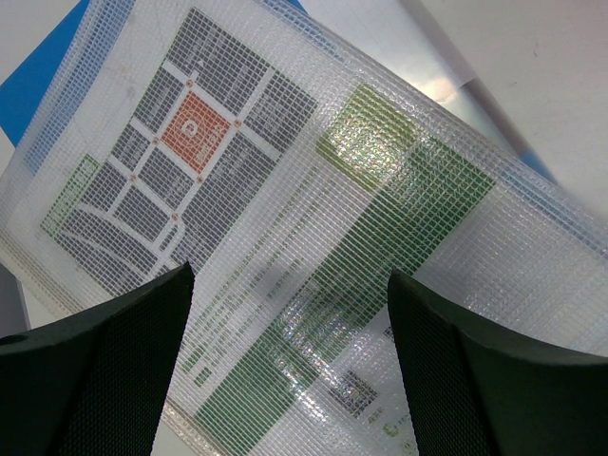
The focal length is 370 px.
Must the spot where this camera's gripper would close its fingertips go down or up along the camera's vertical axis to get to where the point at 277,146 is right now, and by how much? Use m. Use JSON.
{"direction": "up", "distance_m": 0.061}

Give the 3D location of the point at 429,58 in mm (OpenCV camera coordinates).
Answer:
(60, -80, 173)

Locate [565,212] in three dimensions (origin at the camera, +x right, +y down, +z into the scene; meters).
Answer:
(0.116, -0.008, 0.162)

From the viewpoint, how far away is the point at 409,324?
0.117 metres

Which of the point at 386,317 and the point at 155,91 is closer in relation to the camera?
the point at 386,317

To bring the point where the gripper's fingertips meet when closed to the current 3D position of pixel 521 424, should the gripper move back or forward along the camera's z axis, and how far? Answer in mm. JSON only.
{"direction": "back", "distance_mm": 89}

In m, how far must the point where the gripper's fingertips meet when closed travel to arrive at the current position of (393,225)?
0.063

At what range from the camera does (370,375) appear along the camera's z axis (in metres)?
0.191

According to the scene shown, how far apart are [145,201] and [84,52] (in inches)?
3.89

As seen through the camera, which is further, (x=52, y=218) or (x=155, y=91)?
(x=52, y=218)

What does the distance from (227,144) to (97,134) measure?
0.088 meters

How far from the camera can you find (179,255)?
0.217 meters

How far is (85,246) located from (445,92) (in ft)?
0.736

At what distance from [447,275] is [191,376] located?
15.6cm

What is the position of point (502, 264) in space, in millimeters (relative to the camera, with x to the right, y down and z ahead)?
(91, 16, 169)

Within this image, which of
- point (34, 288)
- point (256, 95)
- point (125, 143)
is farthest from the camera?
point (34, 288)

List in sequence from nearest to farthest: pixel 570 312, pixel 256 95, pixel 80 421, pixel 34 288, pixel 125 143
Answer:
pixel 80 421
pixel 570 312
pixel 256 95
pixel 125 143
pixel 34 288

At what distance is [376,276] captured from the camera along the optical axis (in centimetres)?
18.6

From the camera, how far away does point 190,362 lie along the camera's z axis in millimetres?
220

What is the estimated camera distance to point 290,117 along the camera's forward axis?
0.190m

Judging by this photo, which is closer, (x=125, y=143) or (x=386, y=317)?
(x=386, y=317)

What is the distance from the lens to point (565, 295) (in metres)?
0.163

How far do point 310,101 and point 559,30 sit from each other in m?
0.123

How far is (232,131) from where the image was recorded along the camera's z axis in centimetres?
20.0

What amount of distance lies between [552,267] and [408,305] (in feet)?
0.293

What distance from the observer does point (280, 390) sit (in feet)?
0.673

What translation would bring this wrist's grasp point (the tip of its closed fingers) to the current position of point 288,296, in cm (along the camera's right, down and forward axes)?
(-0.2, 1.8, 5.1)
